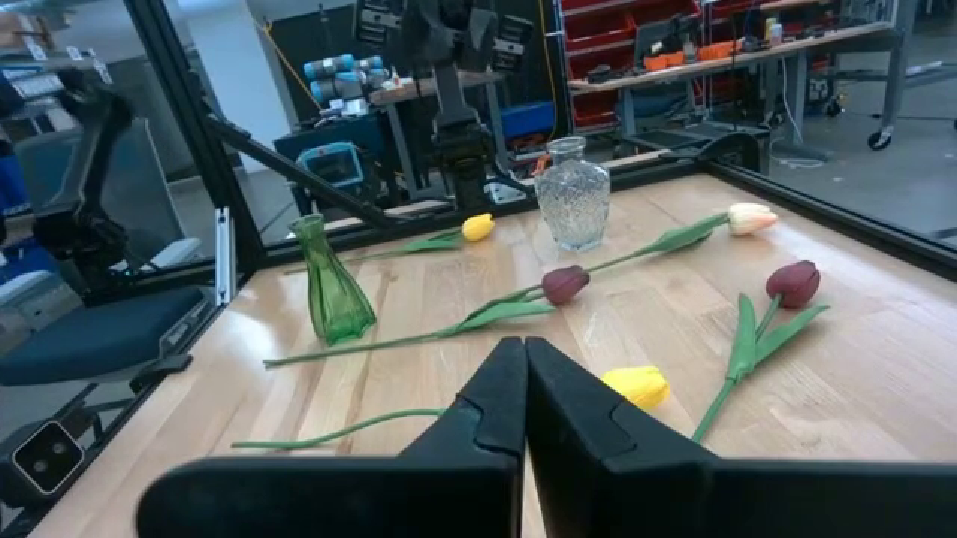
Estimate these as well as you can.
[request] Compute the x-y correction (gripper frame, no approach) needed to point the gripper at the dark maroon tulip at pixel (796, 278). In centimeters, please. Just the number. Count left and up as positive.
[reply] (-24.5, -8.6)
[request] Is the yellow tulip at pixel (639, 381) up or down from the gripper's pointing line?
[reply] down
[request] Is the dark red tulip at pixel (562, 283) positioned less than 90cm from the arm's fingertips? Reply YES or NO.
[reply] YES
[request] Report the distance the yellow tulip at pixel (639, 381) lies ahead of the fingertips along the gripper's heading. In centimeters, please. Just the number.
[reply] 16.7
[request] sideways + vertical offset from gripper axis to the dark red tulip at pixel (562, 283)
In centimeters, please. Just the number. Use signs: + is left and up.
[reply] (-6.9, -12.0)
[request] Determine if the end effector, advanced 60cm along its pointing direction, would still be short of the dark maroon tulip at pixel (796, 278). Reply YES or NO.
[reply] NO
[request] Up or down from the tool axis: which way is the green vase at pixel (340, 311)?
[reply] down
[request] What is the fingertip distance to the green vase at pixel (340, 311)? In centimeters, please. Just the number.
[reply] 41.9
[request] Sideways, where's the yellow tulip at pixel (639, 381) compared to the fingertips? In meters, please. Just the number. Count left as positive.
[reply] -0.090
